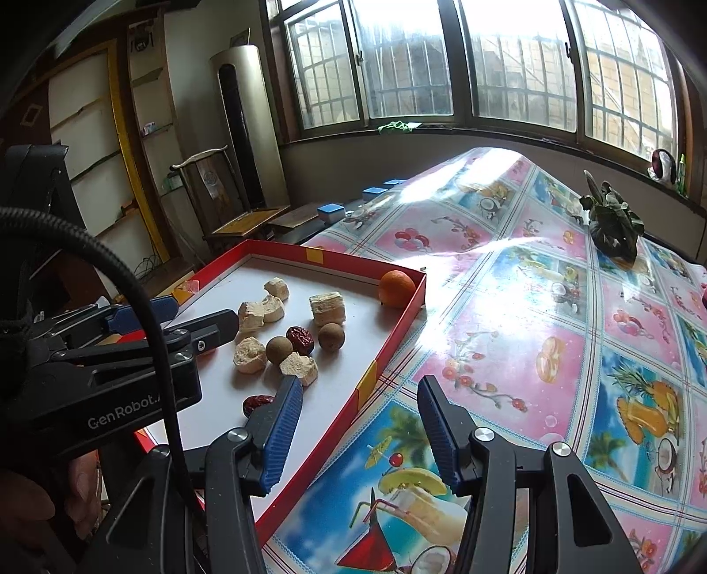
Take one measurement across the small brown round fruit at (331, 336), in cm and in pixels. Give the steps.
Actual size ≈ 2.2 cm
Edges: (331, 322), (331, 351)
Apparent size = 351 - 322 = 29 px
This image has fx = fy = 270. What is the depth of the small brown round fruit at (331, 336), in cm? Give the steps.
Depth = focal length * actual size / apparent size = 270 * 2.2 / 29 = 20.5 cm
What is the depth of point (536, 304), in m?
0.24
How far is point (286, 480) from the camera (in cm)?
14.5
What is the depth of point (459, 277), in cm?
29.0
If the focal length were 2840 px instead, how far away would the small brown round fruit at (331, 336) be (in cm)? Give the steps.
Depth = focal length * actual size / apparent size = 2840 * 2.2 / 29 = 215.4 cm
